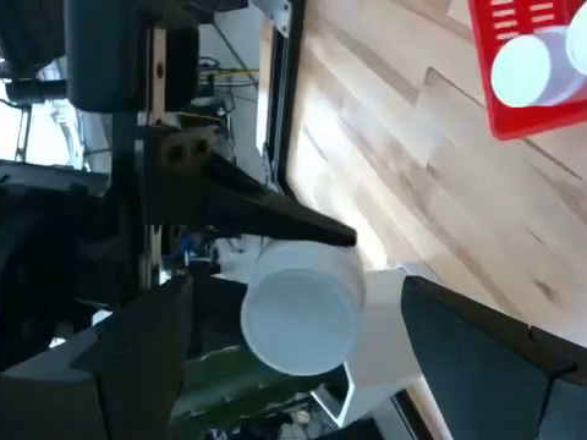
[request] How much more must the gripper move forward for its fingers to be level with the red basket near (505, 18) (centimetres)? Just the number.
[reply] 17.3
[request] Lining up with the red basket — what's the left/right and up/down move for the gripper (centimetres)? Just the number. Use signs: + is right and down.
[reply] [13.8, -9.2]
